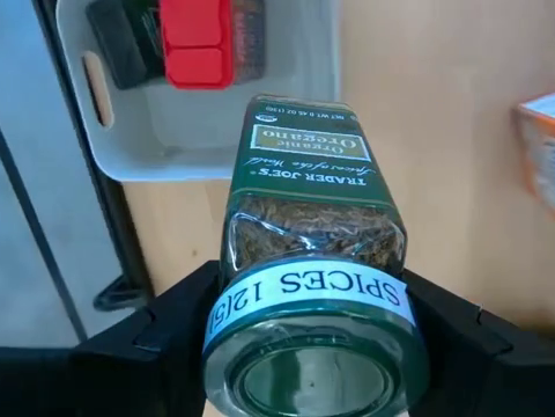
What distance separates the oregano jar near (312,242) from the camera? Give it in meters. Round it.
Answer: 0.08 m
Tell me the distance from the camera to pixel (286,174). Give it in meters. Round it.
Answer: 0.10 m
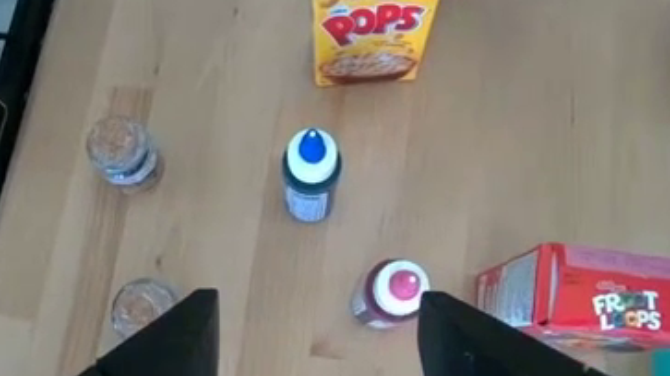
What distance separates the red-capped bottle near (394,292) from the camera? Give it in meters. Round it.
Answer: 0.31 m
Tell me the distance from the camera to the blue-capped bottle near (311,174). Give it in meters. Round it.
Answer: 0.33 m
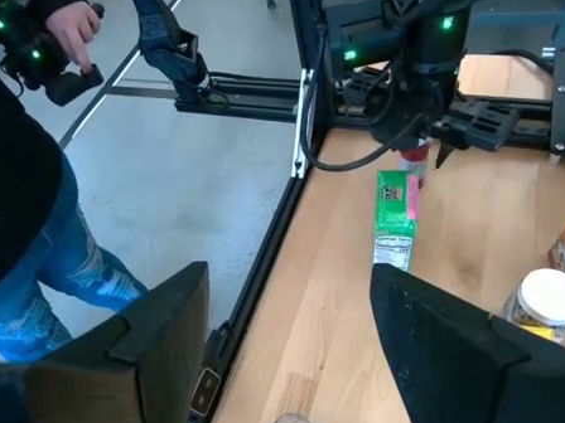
What distance separates pixel (66,140) from the camera? Give it in meters. Round it.
Answer: 2.17 m
Tell me the distance from the camera to pixel (477,253). Give it in meters. Round it.
Answer: 0.49 m
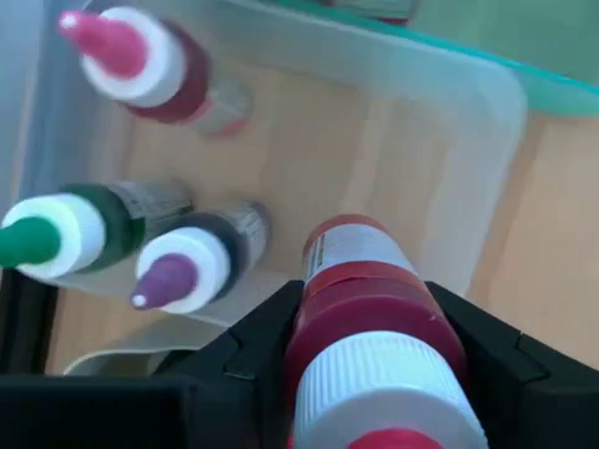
What distance separates the red-bodied bottle near (358,311) from the camera? Give it in meters. Round it.
Answer: 0.07 m
Tell me the distance from the camera to pixel (307,166). Give it in meters. Round it.
Answer: 0.22 m
